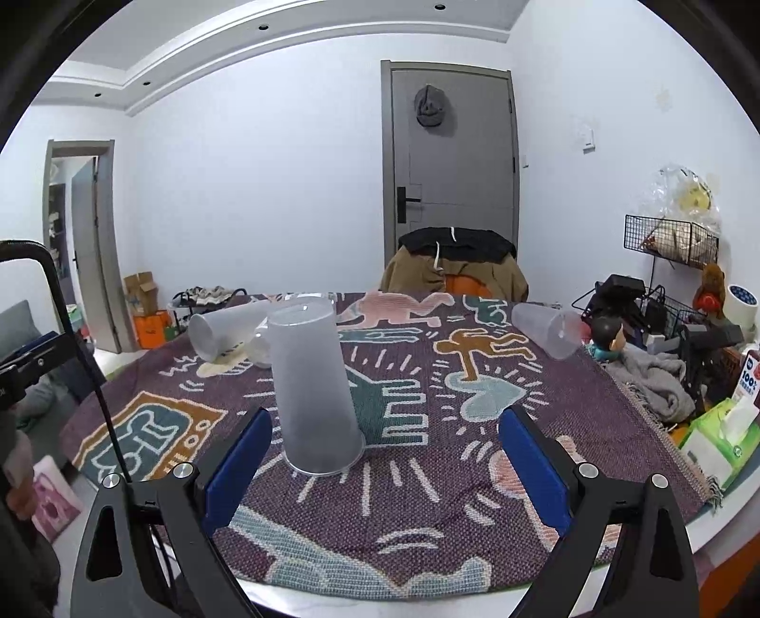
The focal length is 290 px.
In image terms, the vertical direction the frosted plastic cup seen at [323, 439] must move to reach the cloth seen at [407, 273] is up.
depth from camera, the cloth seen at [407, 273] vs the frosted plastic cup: farther
